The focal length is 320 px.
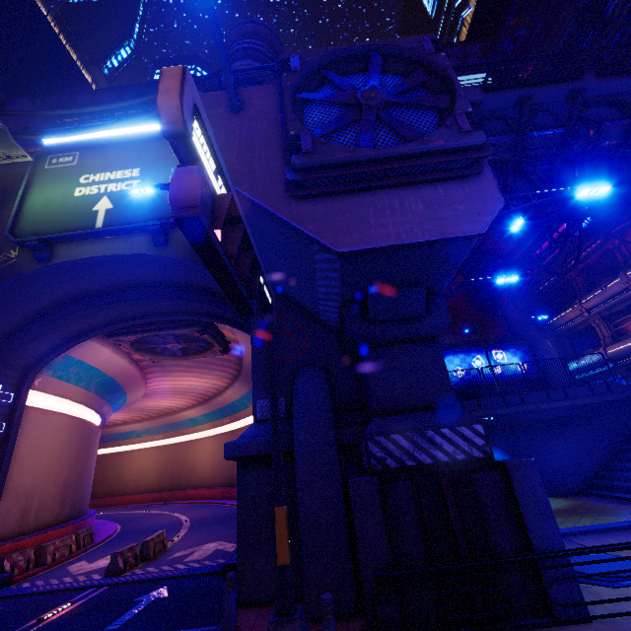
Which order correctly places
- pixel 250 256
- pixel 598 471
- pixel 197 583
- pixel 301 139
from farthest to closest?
1. pixel 598 471
2. pixel 197 583
3. pixel 301 139
4. pixel 250 256

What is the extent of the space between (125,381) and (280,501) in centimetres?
2379

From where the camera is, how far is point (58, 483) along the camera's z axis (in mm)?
19312

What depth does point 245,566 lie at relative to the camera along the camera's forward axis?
838 centimetres

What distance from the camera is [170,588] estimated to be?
1057 cm

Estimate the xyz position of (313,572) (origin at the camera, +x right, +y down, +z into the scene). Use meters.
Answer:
(-0.06, 5.85, 7.19)

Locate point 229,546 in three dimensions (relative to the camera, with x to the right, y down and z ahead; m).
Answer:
(-4.16, 11.14, 15.20)

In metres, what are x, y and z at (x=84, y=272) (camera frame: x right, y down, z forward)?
(-10.40, -1.93, 14.19)

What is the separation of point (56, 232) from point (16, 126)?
12388mm

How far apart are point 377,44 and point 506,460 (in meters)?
10.6

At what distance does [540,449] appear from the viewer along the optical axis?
56.0ft

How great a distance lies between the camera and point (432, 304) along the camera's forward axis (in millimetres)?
9047

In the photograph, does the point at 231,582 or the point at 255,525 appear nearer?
the point at 231,582

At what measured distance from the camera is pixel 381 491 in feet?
22.4

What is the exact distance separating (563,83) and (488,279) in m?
6.08

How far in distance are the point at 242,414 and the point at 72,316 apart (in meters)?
24.7

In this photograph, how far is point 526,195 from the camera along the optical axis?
26.2ft

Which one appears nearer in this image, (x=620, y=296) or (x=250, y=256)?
(x=250, y=256)

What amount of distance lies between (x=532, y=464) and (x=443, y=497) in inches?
80.8

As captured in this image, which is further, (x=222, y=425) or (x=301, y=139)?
(x=222, y=425)

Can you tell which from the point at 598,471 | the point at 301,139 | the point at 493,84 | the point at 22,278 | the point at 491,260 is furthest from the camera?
the point at 491,260

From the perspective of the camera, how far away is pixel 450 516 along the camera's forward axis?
21.0ft

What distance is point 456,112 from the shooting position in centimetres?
675
